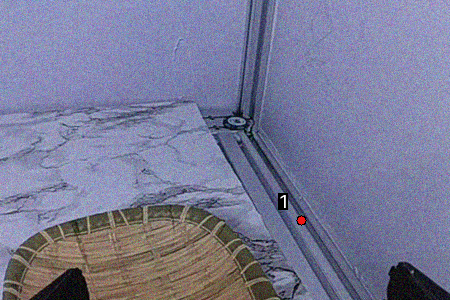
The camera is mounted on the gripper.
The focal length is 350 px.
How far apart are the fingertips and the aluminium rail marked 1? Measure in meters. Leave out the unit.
0.269
